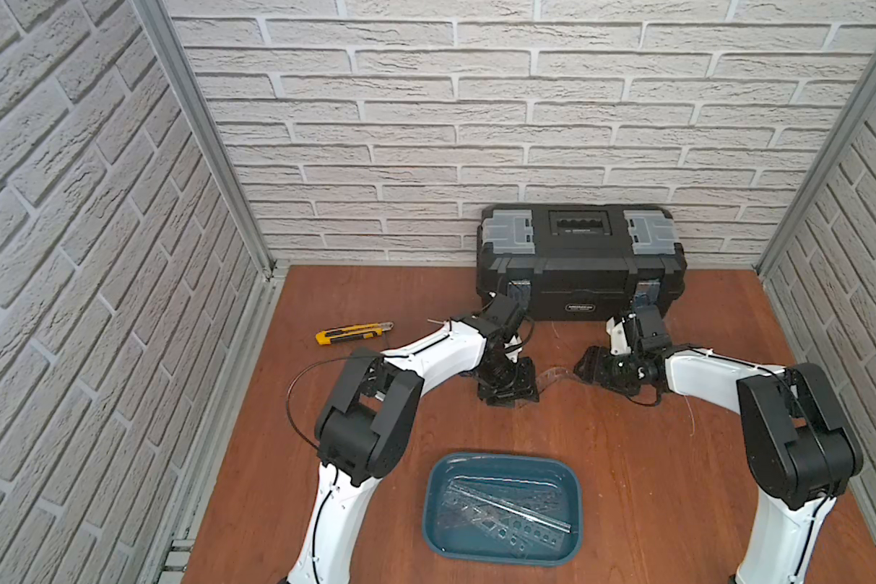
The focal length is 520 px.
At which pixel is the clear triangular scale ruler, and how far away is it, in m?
(514, 526), 0.854 m
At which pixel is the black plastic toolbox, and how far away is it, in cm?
(614, 263), 100.7 cm
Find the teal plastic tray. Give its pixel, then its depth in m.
(479, 507), 0.873 m
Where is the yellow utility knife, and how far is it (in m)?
(344, 331), 1.098 m
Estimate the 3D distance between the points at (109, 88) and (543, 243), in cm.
73.0
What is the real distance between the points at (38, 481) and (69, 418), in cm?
8.1
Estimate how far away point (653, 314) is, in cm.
83.1
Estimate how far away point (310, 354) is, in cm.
107.8
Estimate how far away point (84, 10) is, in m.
0.70
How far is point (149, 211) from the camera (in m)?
0.84
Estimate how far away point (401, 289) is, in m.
1.19
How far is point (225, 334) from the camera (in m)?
1.10
